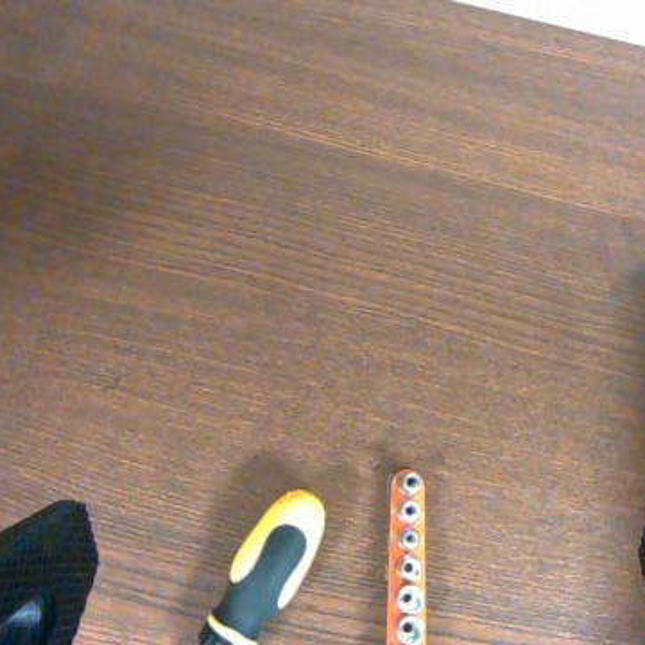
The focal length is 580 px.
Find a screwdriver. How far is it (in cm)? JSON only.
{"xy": [282, 545], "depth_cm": 24.8}
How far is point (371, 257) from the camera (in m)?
0.336
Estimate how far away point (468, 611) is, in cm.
27.2
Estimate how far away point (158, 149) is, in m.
0.349
